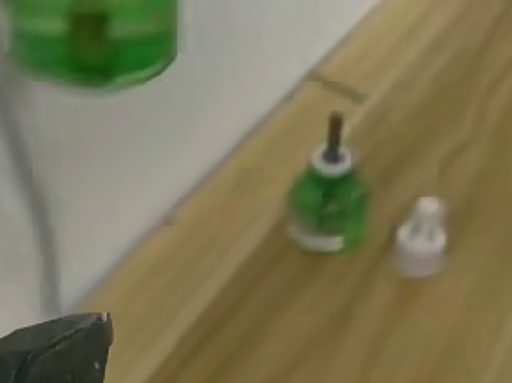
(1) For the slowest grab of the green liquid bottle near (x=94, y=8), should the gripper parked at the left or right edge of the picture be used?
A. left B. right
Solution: B
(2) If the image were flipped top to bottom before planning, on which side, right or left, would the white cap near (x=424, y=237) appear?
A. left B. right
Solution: B
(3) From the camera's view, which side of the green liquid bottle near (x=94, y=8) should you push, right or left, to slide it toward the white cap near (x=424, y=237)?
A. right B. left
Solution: B
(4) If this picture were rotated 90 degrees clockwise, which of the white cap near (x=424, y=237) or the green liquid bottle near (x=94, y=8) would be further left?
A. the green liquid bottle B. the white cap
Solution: B
